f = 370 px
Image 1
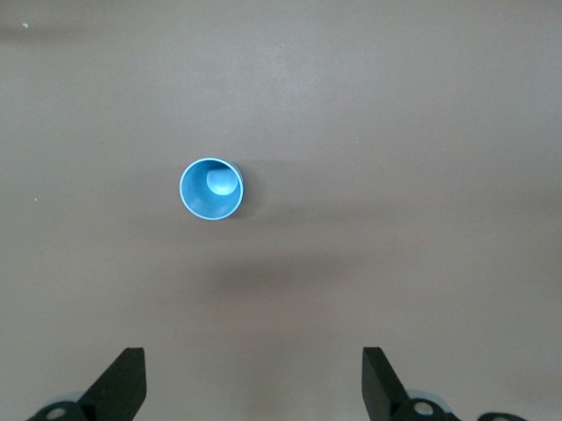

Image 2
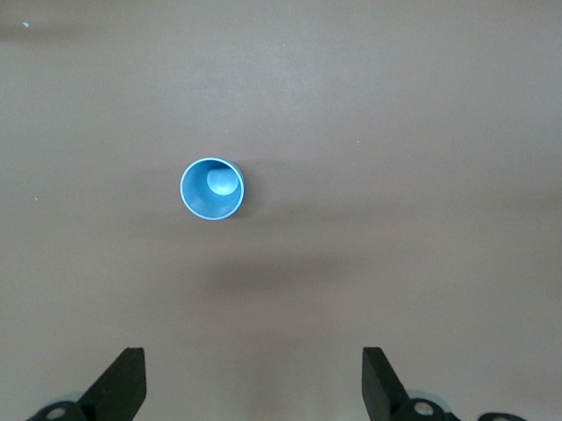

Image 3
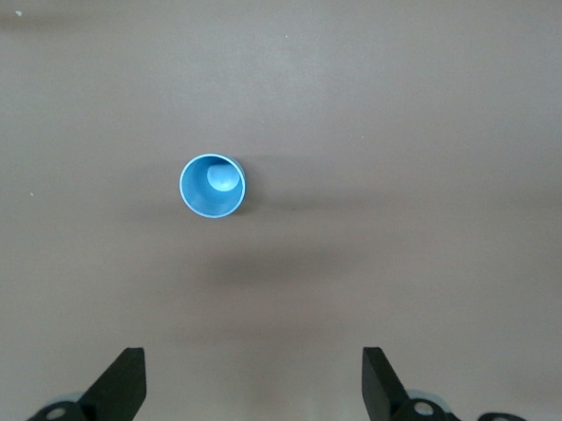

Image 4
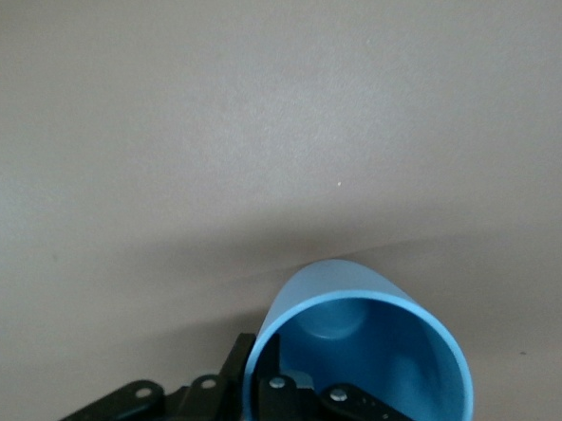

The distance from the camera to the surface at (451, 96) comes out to 21.0 centimeters.
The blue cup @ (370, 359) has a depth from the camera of 20.2 centimeters.
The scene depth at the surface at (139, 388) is 11.1 centimeters.
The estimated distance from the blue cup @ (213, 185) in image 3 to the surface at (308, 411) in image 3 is 43.7 centimeters.
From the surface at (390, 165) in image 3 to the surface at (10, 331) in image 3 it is 66.4 centimeters.
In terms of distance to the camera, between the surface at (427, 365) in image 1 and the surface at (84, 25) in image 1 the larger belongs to the surface at (427, 365) in image 1.
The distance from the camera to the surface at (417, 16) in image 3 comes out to 49.6 centimeters.
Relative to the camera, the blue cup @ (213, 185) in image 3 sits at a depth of 54.0 centimeters.
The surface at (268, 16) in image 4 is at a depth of 20.8 centimeters.
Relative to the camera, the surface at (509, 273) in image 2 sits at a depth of 60.5 centimeters.
